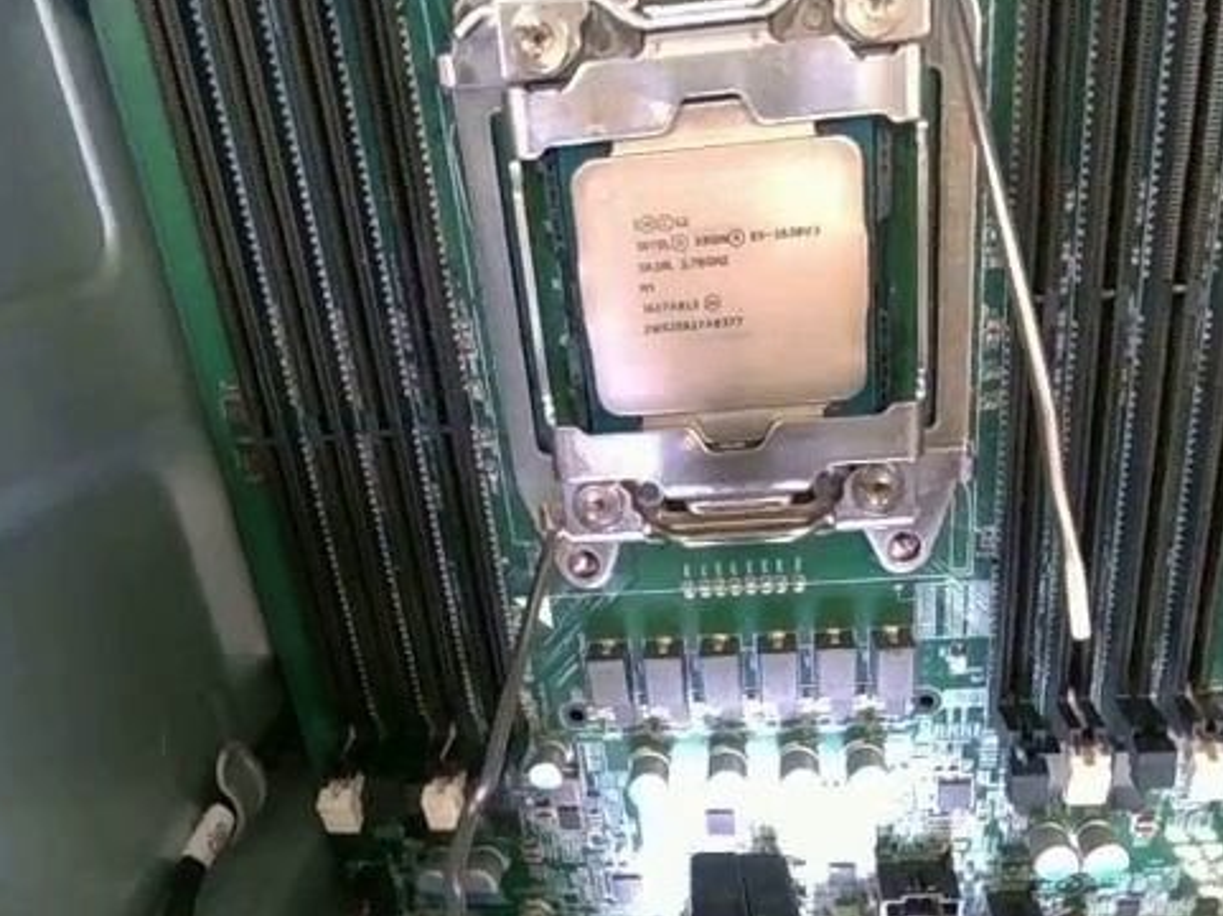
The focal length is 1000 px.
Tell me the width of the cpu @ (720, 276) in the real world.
It measures about 4.3 centimeters.

